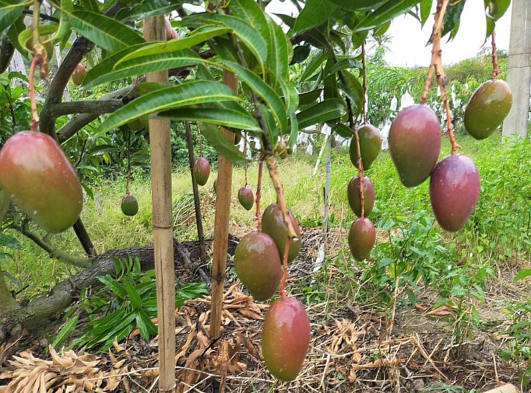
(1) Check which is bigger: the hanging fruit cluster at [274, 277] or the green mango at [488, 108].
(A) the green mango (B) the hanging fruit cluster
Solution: B
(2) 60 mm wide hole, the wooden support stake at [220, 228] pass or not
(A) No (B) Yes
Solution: B
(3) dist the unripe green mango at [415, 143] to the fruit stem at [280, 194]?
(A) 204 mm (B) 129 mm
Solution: A
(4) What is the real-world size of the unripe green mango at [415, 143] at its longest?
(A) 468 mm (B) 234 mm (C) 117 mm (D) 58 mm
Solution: C
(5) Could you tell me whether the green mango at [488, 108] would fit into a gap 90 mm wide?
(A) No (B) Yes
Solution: B
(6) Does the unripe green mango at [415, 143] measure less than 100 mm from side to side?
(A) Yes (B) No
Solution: A
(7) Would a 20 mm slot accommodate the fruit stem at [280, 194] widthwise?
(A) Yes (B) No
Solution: A
